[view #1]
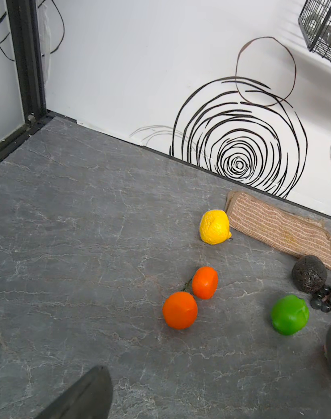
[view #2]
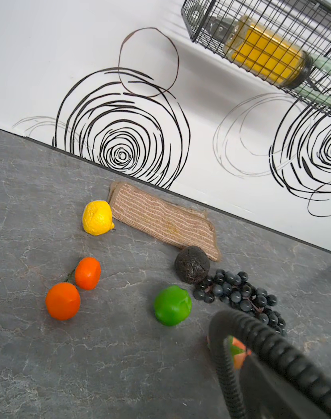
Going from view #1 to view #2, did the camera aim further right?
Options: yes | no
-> yes
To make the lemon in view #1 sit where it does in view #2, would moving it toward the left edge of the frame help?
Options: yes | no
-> yes
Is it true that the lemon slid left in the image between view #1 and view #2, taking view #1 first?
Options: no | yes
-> yes
